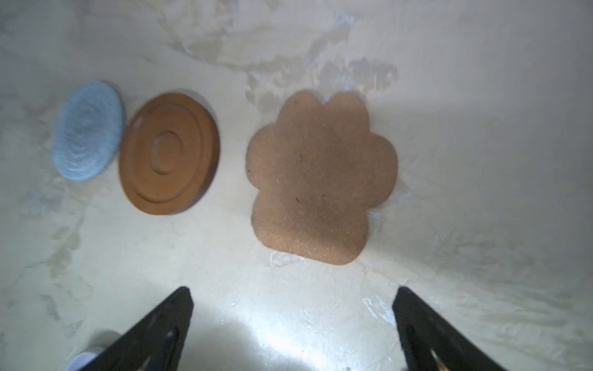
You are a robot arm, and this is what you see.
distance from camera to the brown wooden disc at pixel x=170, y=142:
0.200 metres
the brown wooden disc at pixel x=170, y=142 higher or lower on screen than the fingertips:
Higher
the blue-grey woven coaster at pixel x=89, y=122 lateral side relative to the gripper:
Left
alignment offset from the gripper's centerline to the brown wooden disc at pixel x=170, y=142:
Left: 0.116 metres, up: 0.030 metres
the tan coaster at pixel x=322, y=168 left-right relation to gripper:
Right
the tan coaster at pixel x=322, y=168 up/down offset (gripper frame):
Up: 0.025 metres
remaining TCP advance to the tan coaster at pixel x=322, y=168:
0.086 metres
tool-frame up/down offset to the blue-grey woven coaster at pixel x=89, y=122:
Up: 0.038 metres
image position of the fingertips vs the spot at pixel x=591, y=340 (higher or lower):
Higher
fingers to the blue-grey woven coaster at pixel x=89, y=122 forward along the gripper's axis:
0.179 metres
